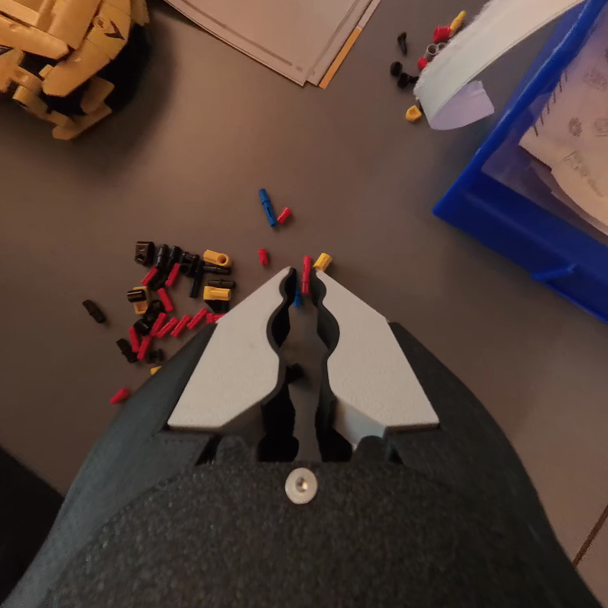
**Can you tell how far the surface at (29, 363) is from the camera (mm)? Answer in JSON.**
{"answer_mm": 170}

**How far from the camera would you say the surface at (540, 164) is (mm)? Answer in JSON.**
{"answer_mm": 115}

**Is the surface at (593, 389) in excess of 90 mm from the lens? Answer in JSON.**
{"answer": true}

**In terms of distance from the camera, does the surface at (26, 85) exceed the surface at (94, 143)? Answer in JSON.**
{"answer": false}

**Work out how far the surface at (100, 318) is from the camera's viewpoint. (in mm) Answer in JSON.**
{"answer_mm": 166}

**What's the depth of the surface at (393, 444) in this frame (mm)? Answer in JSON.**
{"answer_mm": 61}

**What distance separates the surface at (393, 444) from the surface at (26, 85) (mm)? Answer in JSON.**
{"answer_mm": 233}

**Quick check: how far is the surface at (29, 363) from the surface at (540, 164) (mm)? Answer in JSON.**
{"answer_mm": 295}

